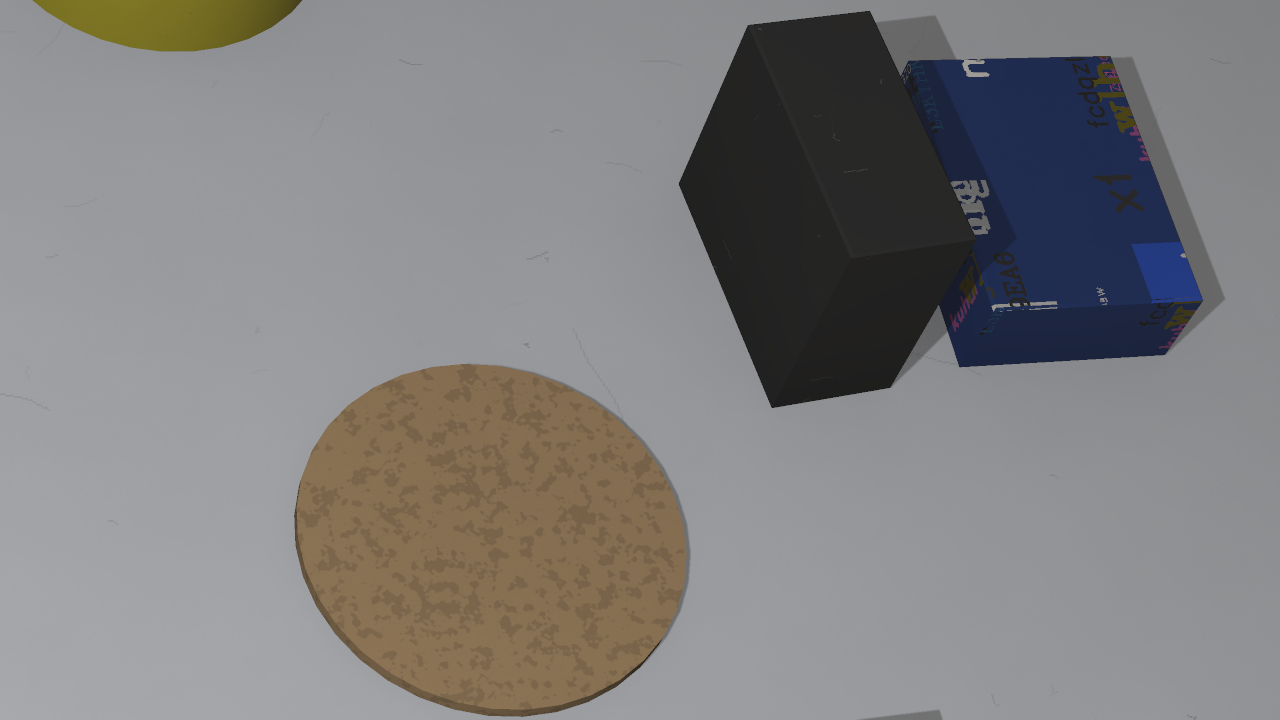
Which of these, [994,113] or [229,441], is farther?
[994,113]

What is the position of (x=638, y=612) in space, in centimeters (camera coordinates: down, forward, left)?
(6.6, 79.9, 0.0)

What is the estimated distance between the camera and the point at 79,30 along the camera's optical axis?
33.98 inches

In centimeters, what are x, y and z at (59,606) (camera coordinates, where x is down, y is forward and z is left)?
(6.2, 76.2, 14.5)

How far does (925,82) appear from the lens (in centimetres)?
89.2

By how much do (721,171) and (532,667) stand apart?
6.31 inches

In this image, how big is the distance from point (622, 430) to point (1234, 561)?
180 mm

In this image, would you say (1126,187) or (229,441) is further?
(1126,187)

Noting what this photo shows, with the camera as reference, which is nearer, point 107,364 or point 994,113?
point 107,364

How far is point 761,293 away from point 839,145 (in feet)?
0.181

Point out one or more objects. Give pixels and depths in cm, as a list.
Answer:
- coaster [490,540]: 79.9 cm

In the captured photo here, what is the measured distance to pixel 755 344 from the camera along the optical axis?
0.854 metres

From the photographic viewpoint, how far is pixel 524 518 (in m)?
0.806

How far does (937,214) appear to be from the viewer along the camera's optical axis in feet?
2.645

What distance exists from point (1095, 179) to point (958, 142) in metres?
0.042

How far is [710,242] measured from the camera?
871 mm

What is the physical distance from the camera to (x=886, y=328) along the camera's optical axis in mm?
832

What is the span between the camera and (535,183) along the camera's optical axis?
0.874 meters
